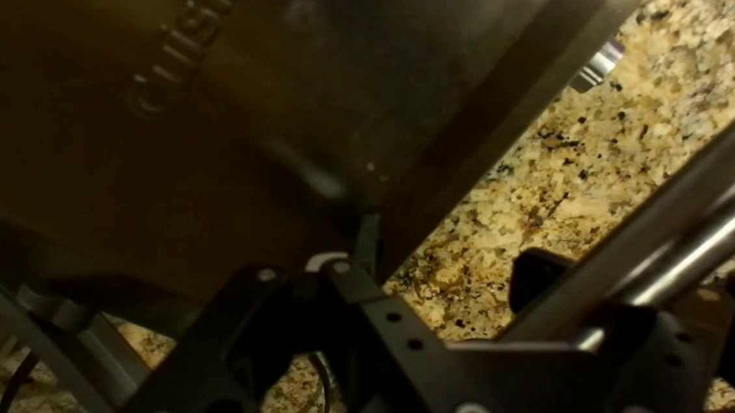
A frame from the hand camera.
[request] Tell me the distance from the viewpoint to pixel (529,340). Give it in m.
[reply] 0.117
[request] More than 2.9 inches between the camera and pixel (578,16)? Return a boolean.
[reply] true
